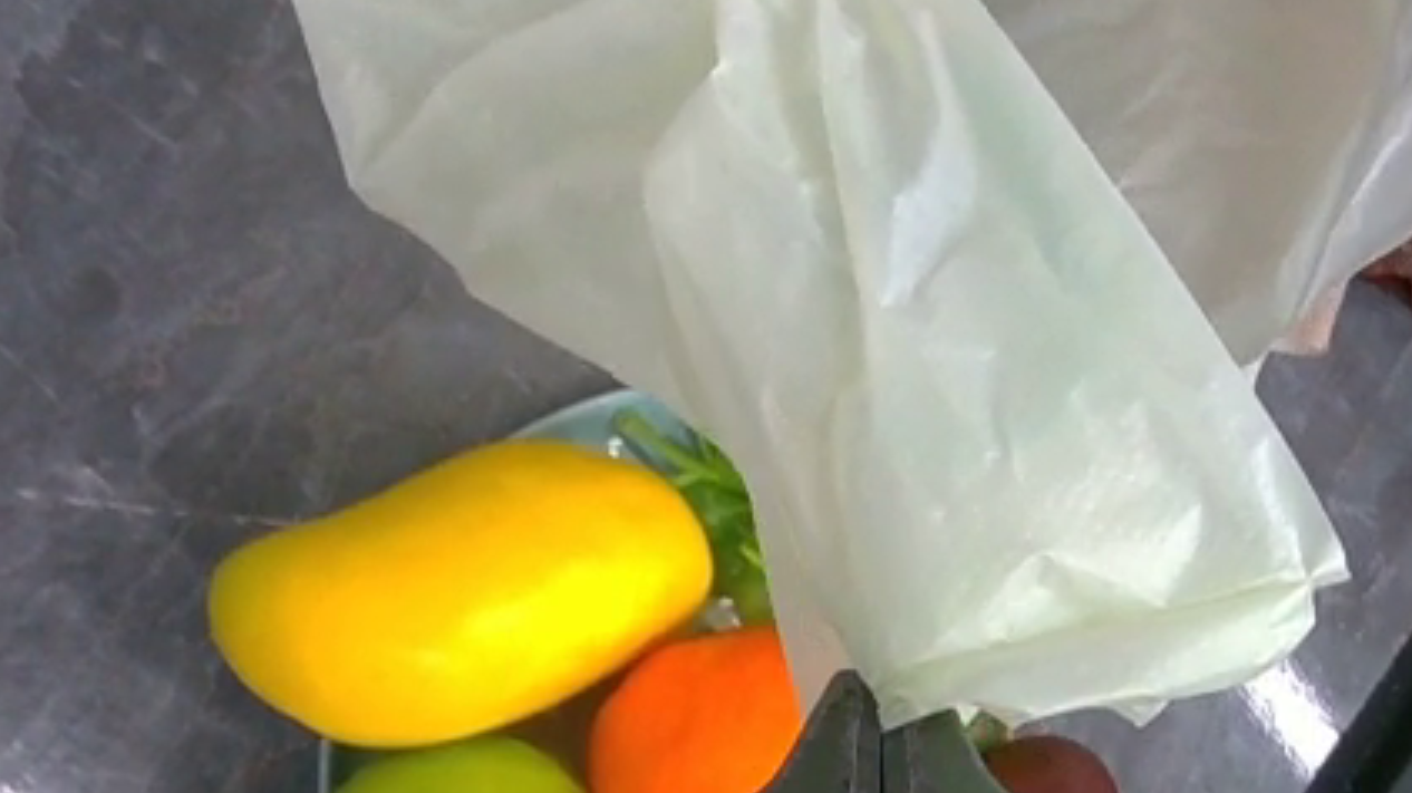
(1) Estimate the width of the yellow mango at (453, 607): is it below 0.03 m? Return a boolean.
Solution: false
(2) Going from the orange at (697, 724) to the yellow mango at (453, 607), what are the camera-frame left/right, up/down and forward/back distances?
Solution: 0.051 m left, 0.029 m up and 0.022 m back
